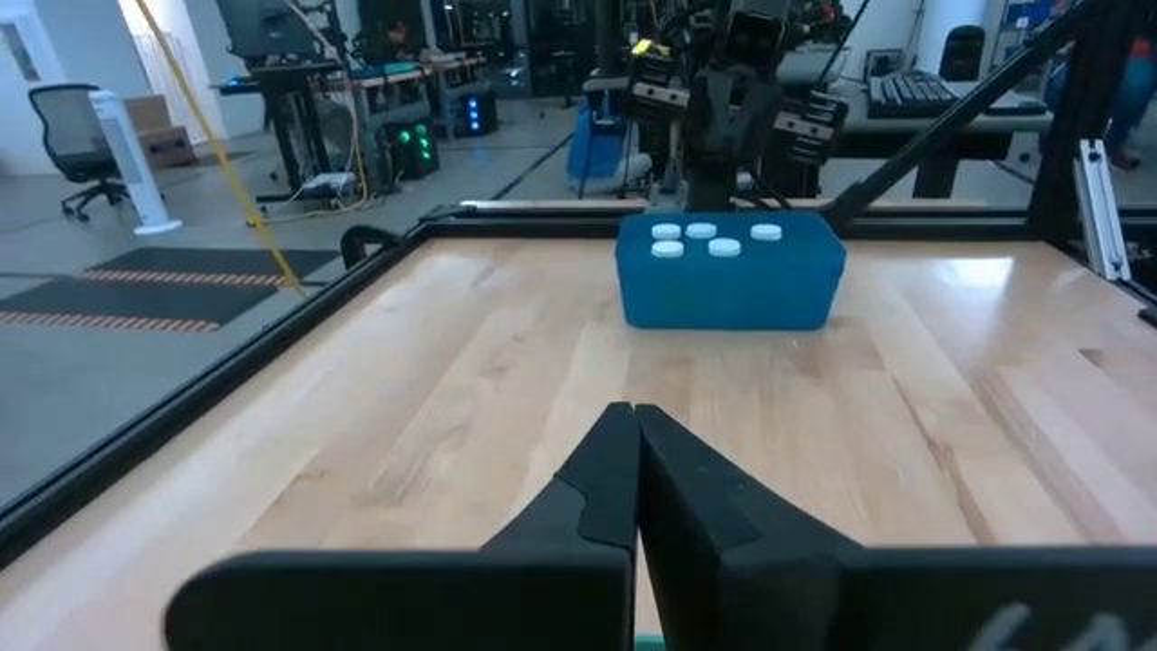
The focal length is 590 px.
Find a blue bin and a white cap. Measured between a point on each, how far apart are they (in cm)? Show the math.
Blue bin: at (765, 290), depth ≈ 46.7 cm
White cap: at (725, 246), depth ≈ 48.8 cm
Offset across the image ≈ 4.6 cm
Depth offset = 48.8 - 46.7 = 2.1 cm
Distance = √(offset across the image² + depth offset²) = √(4.6² + 2.1²) = 5.1 cm
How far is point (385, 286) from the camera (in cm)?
62.6
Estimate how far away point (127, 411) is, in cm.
200.4
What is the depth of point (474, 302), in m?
0.572
